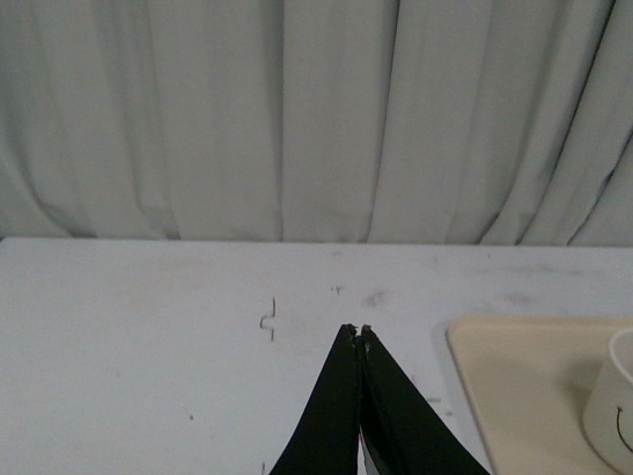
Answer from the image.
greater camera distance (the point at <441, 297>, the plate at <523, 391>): The point at <441, 297>.
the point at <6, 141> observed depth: 53.8 centimeters.
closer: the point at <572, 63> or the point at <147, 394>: The point at <147, 394>.
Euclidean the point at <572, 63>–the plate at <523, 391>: 34.3 centimeters.
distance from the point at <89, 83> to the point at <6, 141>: 14.3 centimeters.
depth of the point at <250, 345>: 47.2 centimeters.
